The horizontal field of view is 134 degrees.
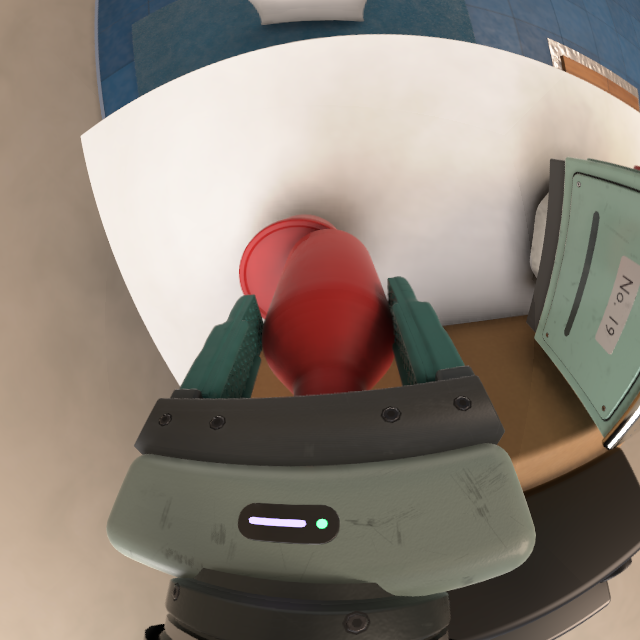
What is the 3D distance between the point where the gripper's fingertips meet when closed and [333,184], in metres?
0.178

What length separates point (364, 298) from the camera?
0.127 m

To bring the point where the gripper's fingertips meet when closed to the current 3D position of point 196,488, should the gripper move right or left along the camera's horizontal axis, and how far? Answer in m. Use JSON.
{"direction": "left", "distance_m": 0.028}

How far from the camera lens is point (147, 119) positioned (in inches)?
8.42

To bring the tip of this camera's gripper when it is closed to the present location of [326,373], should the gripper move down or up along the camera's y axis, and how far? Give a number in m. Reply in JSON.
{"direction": "down", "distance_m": 0.029}

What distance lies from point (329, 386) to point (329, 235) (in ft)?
0.429

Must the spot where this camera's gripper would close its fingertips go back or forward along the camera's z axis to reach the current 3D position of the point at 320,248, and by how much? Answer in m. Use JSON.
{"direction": "forward", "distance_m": 0.021}

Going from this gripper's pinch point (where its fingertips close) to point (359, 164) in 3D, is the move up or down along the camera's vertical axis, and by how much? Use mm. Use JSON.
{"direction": "up", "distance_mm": 156}

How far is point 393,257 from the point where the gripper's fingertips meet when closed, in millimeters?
190

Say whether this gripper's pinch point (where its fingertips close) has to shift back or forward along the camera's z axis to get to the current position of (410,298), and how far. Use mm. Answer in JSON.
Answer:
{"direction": "back", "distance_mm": 34}

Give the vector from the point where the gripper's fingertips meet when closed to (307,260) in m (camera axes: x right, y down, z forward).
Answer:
(-0.009, -0.028, 0.008)

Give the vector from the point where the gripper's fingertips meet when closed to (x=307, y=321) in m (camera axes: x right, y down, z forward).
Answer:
(-0.007, 0.008, -0.031)

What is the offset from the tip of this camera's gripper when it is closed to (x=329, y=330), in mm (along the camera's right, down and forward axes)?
(2, 12, -35)

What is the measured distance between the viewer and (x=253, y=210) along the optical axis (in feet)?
0.930

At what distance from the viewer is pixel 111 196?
26.3cm

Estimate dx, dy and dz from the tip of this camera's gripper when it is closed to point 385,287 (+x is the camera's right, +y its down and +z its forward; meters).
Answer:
(0.080, -0.033, 0.179)

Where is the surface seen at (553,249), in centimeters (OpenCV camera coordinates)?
(23.5, -7.1, 19.8)

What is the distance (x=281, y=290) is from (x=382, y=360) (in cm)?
6.5

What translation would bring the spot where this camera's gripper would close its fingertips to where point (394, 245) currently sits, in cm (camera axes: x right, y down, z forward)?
(8.5, -7.9, 14.8)

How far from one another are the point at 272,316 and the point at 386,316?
5.6cm
